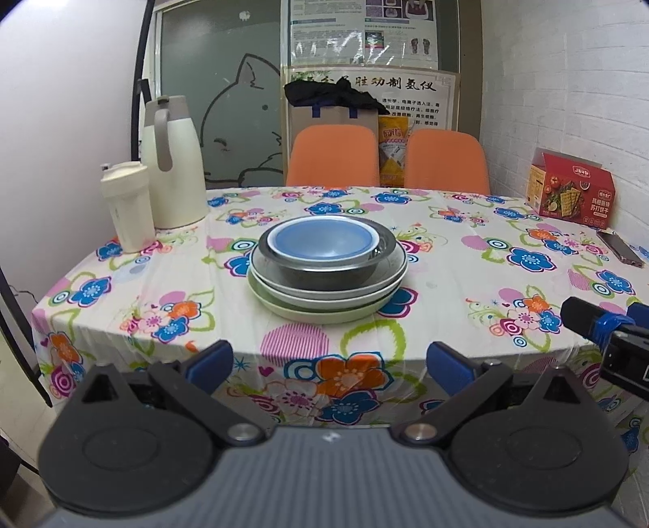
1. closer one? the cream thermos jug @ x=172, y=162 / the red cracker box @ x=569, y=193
the cream thermos jug
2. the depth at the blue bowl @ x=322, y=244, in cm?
about 35.5 centimetres
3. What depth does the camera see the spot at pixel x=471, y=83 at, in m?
about 1.284 metres
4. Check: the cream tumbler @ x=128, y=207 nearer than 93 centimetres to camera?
yes
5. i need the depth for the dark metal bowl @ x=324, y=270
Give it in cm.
about 25.8 centimetres
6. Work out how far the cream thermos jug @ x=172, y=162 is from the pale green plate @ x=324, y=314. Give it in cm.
about 41.7 centimetres
